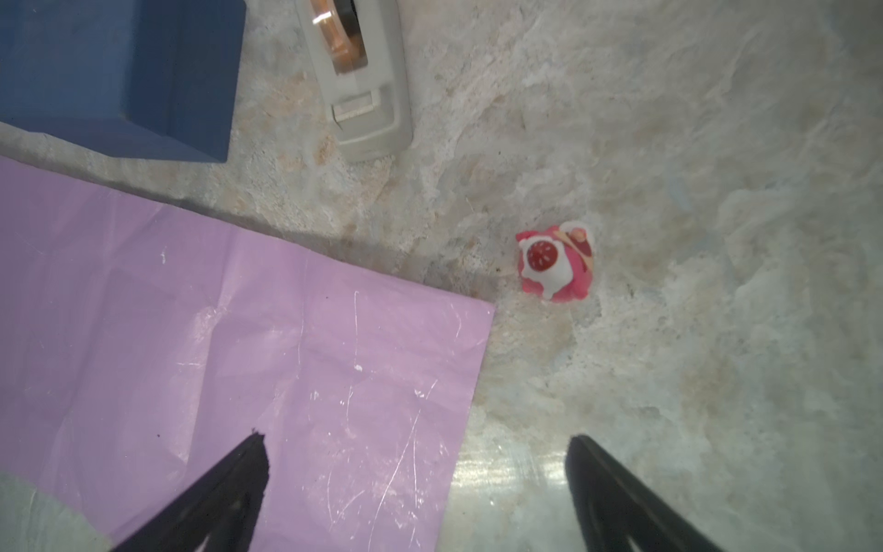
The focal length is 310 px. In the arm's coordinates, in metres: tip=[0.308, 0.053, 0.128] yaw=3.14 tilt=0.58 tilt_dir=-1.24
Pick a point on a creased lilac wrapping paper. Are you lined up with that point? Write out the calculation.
Creased lilac wrapping paper: at (182, 332)
Where the gripper would land: (460, 372)
Gap right in the image ≈ -0.233 m
Gap up in the image ≈ 0.019 m
Image right, in the arm's axes = (cos(yaw), sin(yaw)) = (cos(3.14), sin(3.14)) = (-1.000, 0.002)
Image up, in the arm's axes = (-sin(yaw), cos(yaw)) = (-0.002, -1.000)
Move = gap right × image right + gap up × image up = -0.233 × (-1.000, 0.002) + 0.019 × (-0.002, -1.000) = (0.233, -0.019) m
Goal = tip + move = (0.308, 0.053) + (0.233, -0.019) = (0.541, 0.034) m
Length of the move = √(0.233² + (-0.019)²) = 0.234 m
Lined up (within 0.02 m)? 0.234 ≥ 0.02, so no
